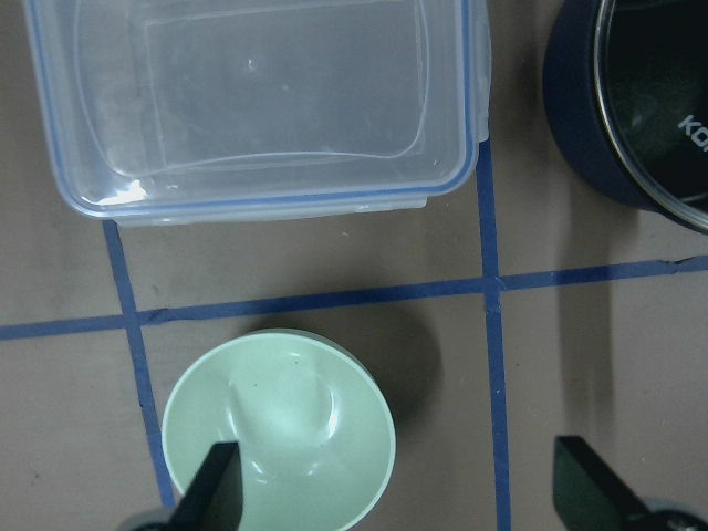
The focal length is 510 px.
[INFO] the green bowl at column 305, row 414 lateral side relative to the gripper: left
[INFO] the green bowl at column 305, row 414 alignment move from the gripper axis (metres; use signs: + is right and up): [-0.046, -0.063]
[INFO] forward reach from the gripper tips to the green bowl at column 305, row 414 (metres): 0.180
